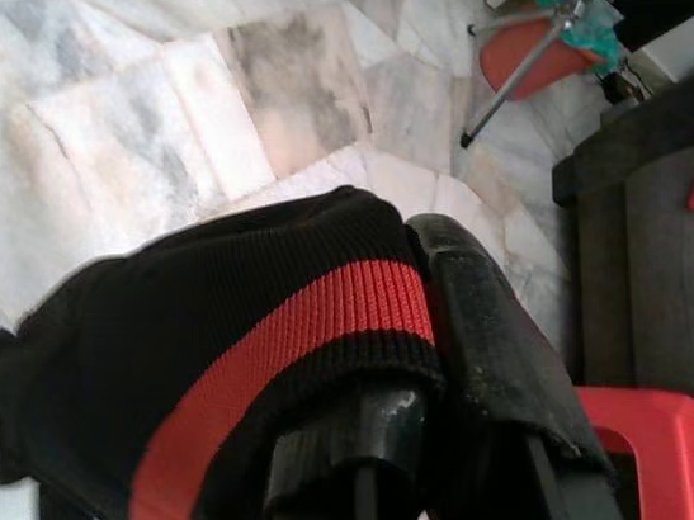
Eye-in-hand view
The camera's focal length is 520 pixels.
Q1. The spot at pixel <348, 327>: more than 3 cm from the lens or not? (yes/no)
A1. Yes

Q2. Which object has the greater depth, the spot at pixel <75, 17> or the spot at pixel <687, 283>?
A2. spot at pixel <687, 283>

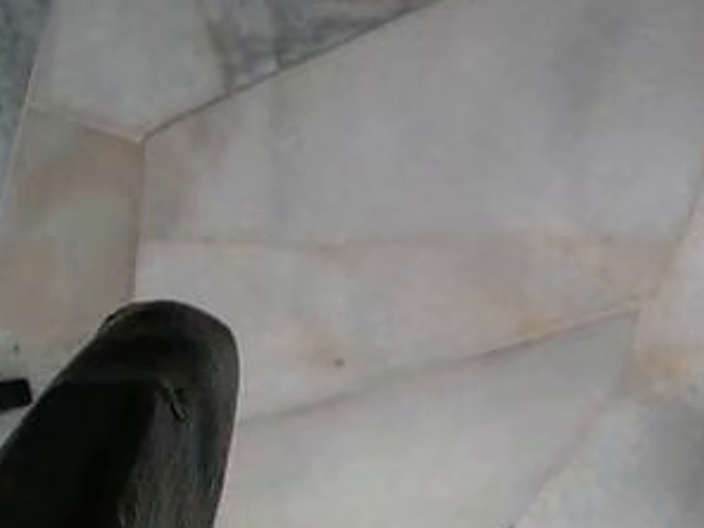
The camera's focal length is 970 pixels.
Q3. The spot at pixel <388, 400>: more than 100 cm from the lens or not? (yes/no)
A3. No

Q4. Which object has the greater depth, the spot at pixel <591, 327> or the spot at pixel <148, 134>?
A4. spot at pixel <148, 134>

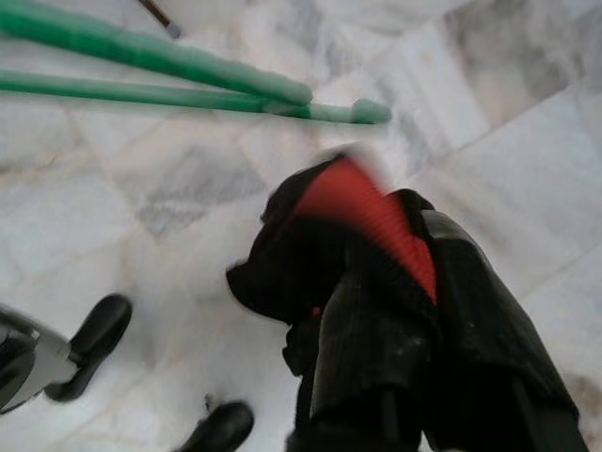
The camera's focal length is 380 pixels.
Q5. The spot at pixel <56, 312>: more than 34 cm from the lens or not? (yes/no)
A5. Yes

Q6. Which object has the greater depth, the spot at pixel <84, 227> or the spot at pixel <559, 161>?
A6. spot at pixel <559, 161>

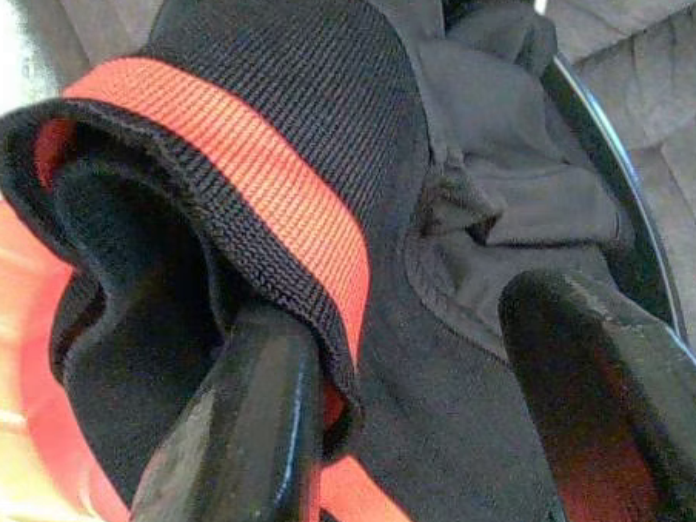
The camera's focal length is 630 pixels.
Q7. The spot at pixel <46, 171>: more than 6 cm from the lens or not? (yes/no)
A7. Yes

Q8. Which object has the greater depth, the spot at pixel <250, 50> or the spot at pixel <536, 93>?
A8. spot at pixel <536, 93>

